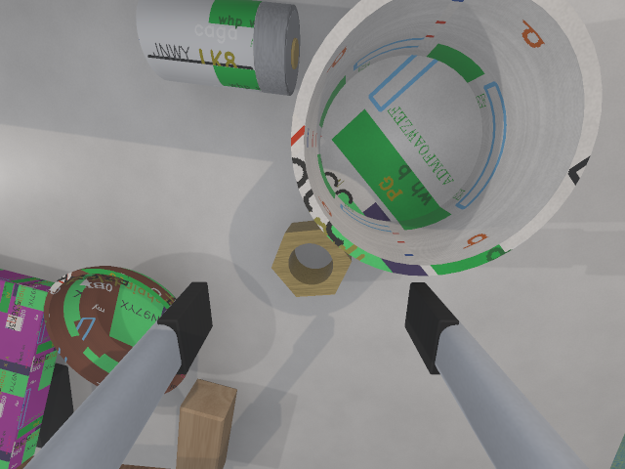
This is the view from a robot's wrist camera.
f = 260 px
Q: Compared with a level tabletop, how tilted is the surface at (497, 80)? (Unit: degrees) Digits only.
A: 89
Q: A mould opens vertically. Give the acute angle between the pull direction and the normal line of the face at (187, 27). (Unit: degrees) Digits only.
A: 1
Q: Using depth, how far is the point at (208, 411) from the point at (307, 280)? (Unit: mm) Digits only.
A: 124
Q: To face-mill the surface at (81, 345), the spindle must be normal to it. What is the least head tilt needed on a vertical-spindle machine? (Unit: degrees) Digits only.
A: 57
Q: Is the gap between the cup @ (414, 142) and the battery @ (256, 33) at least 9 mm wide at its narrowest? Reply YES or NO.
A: YES
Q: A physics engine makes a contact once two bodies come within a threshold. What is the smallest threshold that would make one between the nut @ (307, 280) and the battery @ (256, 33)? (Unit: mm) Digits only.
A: 64
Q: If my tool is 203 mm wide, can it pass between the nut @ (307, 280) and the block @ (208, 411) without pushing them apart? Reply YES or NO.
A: NO
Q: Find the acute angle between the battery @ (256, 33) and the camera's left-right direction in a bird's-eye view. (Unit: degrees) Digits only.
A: 7
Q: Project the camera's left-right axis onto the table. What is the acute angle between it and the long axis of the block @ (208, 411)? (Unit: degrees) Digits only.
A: 78
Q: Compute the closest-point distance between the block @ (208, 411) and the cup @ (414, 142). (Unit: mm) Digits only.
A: 162
